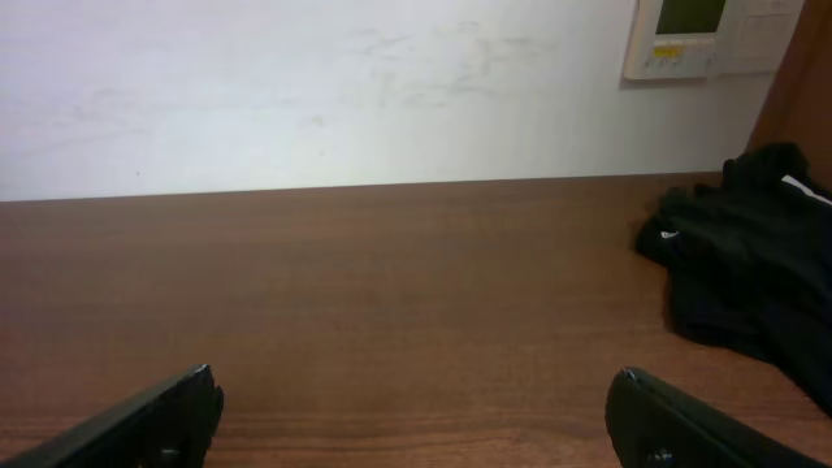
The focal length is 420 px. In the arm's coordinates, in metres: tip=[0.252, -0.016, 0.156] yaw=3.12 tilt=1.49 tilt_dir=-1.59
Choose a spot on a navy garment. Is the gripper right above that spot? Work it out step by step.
Navy garment: pixel (737, 234)
Where the gripper would land: below the image
Offset right in the image ≈ 0.311 m
Offset up in the image ≈ 0.294 m
Image right, in the arm's axes = (cos(yaw), sin(yaw)) = (cos(3.12), sin(3.12)) = (-1.000, 0.022)
Image up, in the arm's axes = (-sin(yaw), cos(yaw)) = (-0.022, -1.000)
Move = offset right × image right + offset up × image up = 0.311 × (-1.000, 0.022) + 0.294 × (-0.022, -1.000) = (-0.317, -0.287) m
Target = tip + move = (0.252, -0.016) + (-0.317, -0.287) = (-0.065, -0.303) m
Length of the move = √((-0.317)² + (-0.287)²) = 0.428 m
Lined up (within 0.02 m)? 0.428 ≥ 0.02, so no
